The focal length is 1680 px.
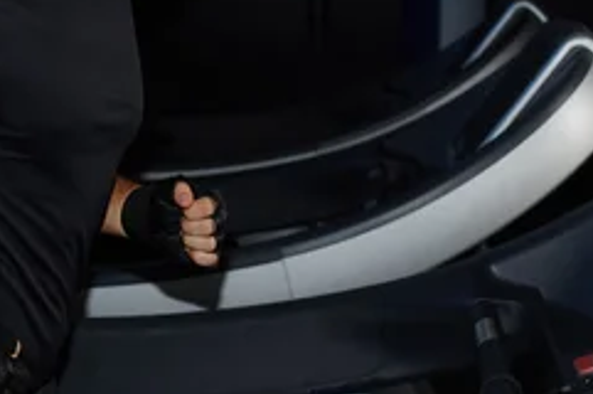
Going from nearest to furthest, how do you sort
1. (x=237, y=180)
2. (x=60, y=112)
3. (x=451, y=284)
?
(x=60, y=112) → (x=451, y=284) → (x=237, y=180)

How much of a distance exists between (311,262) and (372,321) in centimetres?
51

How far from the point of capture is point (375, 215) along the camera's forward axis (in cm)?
236

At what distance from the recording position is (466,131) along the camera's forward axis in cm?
294

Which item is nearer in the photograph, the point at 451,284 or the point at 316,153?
the point at 451,284

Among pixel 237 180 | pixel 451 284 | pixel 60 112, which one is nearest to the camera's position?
pixel 60 112

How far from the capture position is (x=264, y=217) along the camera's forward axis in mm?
3121

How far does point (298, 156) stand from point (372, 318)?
5.68 feet

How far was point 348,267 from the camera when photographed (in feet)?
7.64

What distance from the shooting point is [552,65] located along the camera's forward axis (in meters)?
2.49

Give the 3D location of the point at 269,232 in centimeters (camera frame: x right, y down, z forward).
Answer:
(-5, 7, 315)

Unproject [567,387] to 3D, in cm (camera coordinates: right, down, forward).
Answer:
(24, 17, 151)

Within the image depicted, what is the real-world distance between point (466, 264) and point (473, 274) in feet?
0.12

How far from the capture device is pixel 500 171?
2319 mm

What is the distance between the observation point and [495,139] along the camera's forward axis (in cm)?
239

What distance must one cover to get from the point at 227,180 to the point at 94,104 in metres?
1.76

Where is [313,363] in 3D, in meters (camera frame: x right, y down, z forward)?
(0.02, 0.17, 1.73)

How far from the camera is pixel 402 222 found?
2355 millimetres

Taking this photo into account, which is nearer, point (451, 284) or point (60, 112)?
point (60, 112)

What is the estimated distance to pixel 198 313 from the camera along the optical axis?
178 cm

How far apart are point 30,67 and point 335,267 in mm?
890

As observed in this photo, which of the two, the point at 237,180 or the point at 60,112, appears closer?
the point at 60,112

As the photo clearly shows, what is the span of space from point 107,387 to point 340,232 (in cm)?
66
